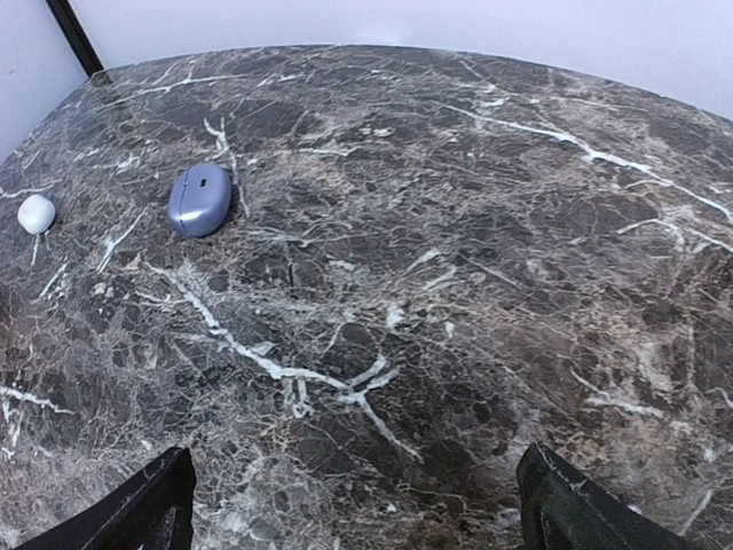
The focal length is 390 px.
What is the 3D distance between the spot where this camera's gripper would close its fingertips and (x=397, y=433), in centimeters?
8.8

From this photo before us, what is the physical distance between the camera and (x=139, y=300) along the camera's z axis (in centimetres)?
24.6

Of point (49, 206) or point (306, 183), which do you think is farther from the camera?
point (49, 206)

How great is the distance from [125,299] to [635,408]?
325 millimetres

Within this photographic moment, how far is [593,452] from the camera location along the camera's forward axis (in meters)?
0.153

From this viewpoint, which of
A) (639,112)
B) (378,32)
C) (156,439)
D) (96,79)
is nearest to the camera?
(156,439)

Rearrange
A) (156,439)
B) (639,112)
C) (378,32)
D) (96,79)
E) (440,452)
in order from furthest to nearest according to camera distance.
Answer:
(96,79), (378,32), (639,112), (156,439), (440,452)

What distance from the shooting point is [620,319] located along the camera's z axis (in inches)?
7.37

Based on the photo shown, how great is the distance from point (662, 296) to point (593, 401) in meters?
0.087

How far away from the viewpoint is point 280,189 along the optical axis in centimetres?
28.2

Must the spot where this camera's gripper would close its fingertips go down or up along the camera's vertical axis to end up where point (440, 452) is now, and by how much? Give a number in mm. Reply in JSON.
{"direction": "down", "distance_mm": 30}

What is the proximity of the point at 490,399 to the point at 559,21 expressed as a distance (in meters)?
0.389

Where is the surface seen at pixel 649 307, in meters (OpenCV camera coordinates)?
(0.174, 0.019, 0.187)

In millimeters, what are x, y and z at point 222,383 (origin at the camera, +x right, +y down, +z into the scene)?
(-74, 59, 204)

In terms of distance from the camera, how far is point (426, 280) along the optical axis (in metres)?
0.221

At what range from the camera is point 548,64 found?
1.196ft

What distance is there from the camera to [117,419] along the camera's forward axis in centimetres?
19.8

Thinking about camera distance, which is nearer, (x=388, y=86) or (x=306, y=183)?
(x=306, y=183)

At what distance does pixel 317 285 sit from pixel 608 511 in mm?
192

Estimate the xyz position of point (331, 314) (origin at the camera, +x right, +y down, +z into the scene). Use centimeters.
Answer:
(-1.3, 2.1, 21.8)

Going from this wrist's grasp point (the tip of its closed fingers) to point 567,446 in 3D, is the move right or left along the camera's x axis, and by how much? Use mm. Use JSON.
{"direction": "right", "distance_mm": 101}

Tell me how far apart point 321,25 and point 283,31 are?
5.9cm

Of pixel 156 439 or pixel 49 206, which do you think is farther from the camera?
pixel 49 206

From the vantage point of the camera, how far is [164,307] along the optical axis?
0.239m

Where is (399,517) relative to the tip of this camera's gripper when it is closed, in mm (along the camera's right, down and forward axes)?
(19, 57, 61)

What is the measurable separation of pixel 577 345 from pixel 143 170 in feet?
1.259

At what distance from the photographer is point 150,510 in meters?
0.069
